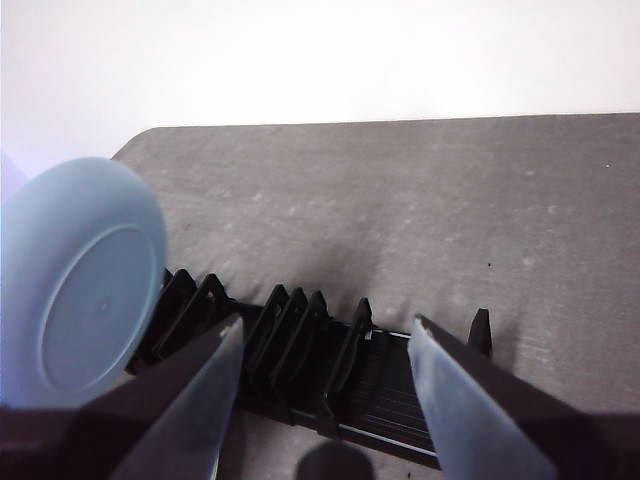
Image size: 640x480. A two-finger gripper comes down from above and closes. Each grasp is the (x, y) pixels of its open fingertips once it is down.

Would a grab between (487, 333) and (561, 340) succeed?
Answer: No

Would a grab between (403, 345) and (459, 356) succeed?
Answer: No

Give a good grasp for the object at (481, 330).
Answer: [[460, 338], [500, 347]]

